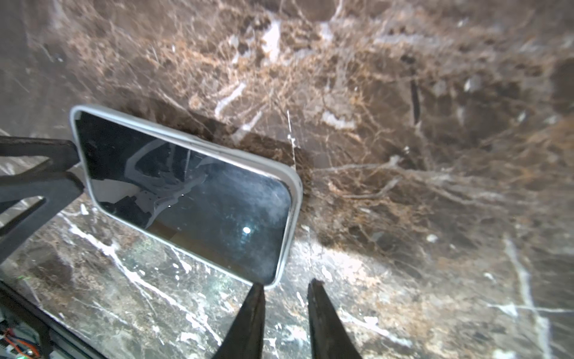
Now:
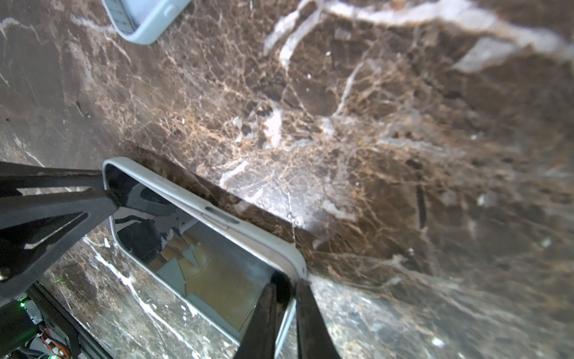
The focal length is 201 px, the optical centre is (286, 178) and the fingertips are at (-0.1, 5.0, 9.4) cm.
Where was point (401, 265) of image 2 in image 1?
[397, 166]
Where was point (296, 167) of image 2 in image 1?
[295, 81]
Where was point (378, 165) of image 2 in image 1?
[375, 66]
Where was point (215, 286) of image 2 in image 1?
[211, 223]
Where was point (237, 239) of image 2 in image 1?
[230, 159]
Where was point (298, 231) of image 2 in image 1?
[298, 151]
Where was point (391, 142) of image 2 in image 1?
[387, 39]
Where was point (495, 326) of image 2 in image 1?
[481, 209]
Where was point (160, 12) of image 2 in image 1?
out of view
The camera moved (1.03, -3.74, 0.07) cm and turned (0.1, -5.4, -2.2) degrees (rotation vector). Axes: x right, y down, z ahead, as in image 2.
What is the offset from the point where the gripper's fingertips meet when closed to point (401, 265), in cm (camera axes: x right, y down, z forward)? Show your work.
In image 1: (397, 166)
Lens distortion: small
With the camera's turn undone = (397, 166) rotated by (-0.1, 5.4, 2.2) degrees = (424, 171)
Parallax in y = 171 - 265 = -94 px
Pixels from centre = 171 - 178 = -7 px
Depth = (focal length * move down - pixels from centre * move ahead) / parallax = (201 * (-3.74) - (-7) * 0.07) / (-94) = (-751.74 - (-0.49)) / (-94) = -751.25 / (-94) = 8.0 cm
Right of the camera ≈ 4.5 cm
Down from the camera ≈ 3.3 cm
From the fingertips = (right, down, depth) - fingertips = (4.5, 3.3, 8.0) - (-0.1, 5.0, 9.4) = (4.6, -1.7, -1.4) cm
Is that point where the fingertips would close? no
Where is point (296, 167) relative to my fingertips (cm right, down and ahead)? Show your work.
In image 1: (295, 81)
Lens distortion: small
With the camera's turn undone = (295, 81) rotated by (-0.1, 5.4, 2.2) degrees = (318, 81)
Parallax in y = 81 - 167 = -86 px
Pixels from centre = 81 - 178 = -97 px
Depth = (focal length * move down - pixels from centre * move ahead) / parallax = (201 * (-3.74) - (-97) * 0.07) / (-86) = (-751.74 - (-6.79)) / (-86) = -744.95 / (-86) = 8.7 cm
Right of the camera = (x - centre x) * depth / focal length = (296 - 286) * 8.7 / 201 = 0.4 cm
Down from the camera = (y - centre y) * depth / focal length = (167 - 178) * 8.7 / 201 = -0.5 cm
From the fingertips = (right, down, depth) - fingertips = (0.4, -0.5, 8.7) - (-0.1, 5.0, 9.4) = (0.5, -5.5, -0.7) cm
Is that point where the fingertips would close? no
